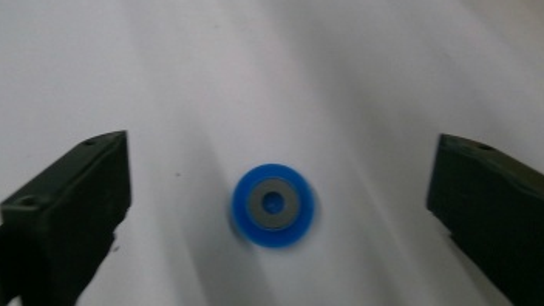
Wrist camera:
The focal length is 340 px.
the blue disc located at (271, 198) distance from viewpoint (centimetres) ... 12.1
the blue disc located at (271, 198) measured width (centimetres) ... 2.8
